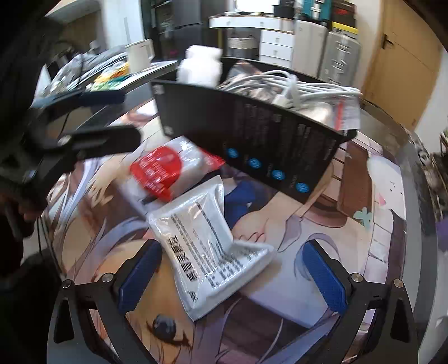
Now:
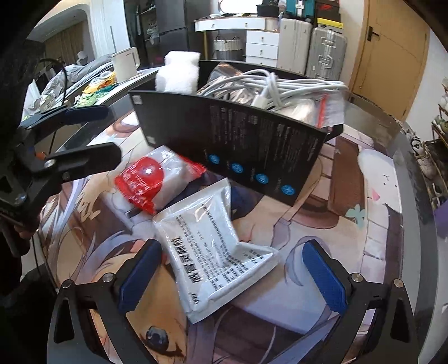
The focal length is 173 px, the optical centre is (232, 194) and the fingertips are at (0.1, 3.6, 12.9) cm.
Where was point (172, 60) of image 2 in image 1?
[194, 53]
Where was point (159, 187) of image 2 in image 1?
[177, 176]
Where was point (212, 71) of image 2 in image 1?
[231, 68]
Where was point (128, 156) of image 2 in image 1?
[144, 144]
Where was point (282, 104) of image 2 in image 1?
[301, 105]
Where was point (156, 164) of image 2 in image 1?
[175, 154]
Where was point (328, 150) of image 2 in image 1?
[339, 153]
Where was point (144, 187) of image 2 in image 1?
[161, 175]
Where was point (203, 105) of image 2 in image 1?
[227, 100]
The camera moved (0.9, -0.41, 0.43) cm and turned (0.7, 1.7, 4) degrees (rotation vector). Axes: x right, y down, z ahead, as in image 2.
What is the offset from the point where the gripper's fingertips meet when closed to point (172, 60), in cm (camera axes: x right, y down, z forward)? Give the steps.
Match in image 1: (194, 53)
Lens distortion: too large to triangulate
Estimated depth ~ 14.3 cm
Right of the camera ~ -6.9 cm
Down from the camera ~ -15.3 cm
Offset = (right, down, depth) - fingertips = (-6.9, -15.3, 14.3) - (0.1, 3.6, 12.9) = (-7.0, -18.9, 1.4) cm
Would the fingertips close on that exact spot? no
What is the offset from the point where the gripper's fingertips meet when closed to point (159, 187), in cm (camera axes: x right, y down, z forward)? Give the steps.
Match in image 1: (177, 176)
Lens distortion: too large to triangulate
Estimated depth ~ 13.2 cm
Right of the camera ~ -6.0 cm
Down from the camera ~ -0.6 cm
Offset = (right, down, depth) - fingertips = (-6.0, -0.6, 13.2) - (0.1, 3.6, 12.9) = (-6.1, -4.2, 0.3) cm
Would the fingertips close on that exact spot? no
